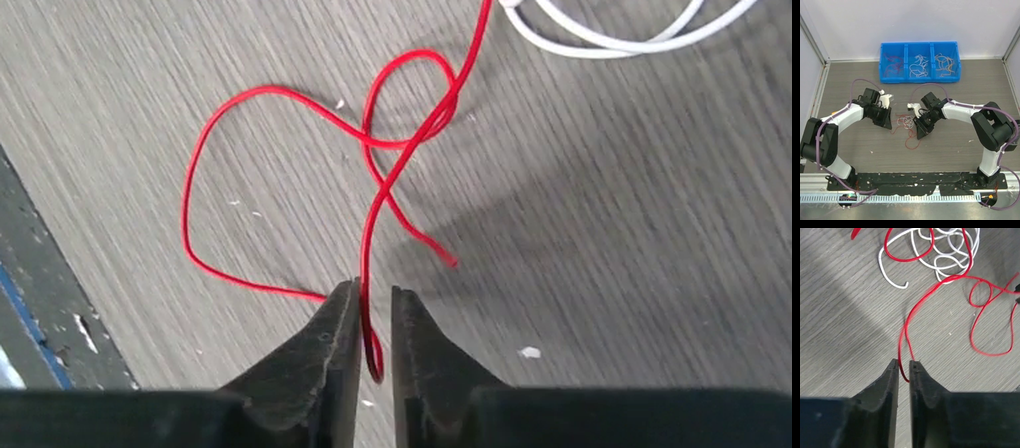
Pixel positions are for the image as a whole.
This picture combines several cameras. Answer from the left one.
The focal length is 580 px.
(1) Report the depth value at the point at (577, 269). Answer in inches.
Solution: Looks like 5.3 inches.
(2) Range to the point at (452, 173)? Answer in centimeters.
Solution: Looks like 14.2 centimeters.
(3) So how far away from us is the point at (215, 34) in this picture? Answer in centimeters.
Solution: It's roughly 16.4 centimeters from the lens.
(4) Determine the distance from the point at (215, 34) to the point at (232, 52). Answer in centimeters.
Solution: 0.7 centimeters or so.
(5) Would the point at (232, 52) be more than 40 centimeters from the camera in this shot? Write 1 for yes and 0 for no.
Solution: 0
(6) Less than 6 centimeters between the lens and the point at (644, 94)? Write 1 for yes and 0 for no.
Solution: 0
